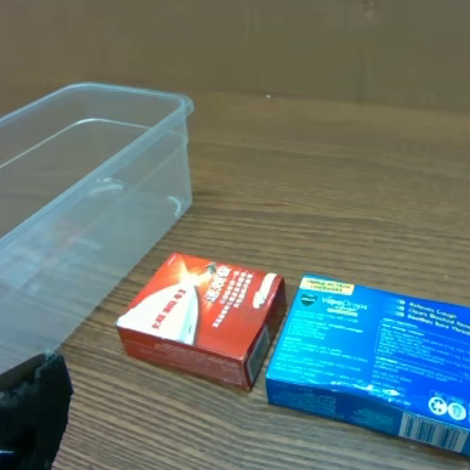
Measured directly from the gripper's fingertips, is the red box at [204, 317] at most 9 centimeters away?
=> nope
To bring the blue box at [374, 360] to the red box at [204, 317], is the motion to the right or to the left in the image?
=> left
